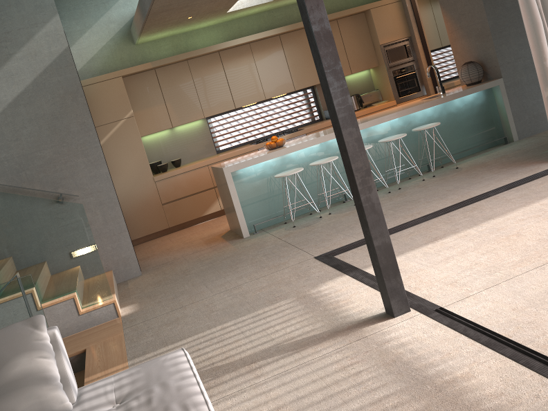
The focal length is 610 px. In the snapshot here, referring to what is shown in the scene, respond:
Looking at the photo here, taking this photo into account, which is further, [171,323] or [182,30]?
[182,30]

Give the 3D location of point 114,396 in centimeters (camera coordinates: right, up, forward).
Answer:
(-79, -94, 311)

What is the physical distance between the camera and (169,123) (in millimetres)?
9395

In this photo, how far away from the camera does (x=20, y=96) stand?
668cm

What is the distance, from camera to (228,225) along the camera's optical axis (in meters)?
8.61

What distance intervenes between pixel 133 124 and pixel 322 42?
5851mm

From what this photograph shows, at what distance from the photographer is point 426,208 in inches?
252

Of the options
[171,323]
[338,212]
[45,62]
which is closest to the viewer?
[171,323]

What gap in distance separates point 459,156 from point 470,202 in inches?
98.6

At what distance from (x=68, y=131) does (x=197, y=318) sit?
9.84 ft

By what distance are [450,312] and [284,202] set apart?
4158 millimetres

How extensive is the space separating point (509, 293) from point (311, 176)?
4.21m

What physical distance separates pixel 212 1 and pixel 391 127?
2.90m

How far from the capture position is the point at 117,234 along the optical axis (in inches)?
280

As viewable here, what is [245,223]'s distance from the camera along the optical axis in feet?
24.7

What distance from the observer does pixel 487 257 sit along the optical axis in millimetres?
4597

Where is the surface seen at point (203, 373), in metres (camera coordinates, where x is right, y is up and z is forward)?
(-0.46, -1.07, 4.03)

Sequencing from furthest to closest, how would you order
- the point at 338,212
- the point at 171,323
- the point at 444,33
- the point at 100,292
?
the point at 444,33
the point at 338,212
the point at 100,292
the point at 171,323

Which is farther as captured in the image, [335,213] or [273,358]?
[335,213]

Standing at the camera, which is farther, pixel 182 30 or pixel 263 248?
pixel 182 30

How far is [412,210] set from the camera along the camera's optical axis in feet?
21.3

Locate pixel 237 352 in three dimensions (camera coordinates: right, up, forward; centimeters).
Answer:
(-24, -98, 420)

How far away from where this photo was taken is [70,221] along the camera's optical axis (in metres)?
5.69
